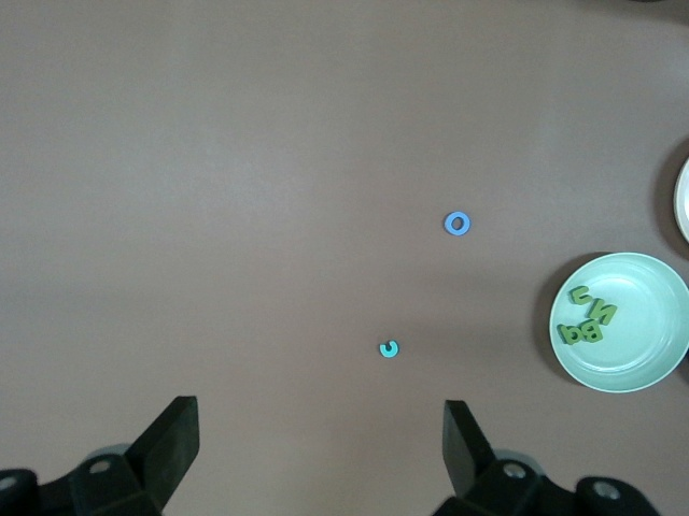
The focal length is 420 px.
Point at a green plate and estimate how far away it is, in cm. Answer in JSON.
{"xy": [632, 344], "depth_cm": 59.2}
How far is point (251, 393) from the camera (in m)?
0.616
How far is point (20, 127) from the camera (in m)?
0.587
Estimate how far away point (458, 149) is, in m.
0.579
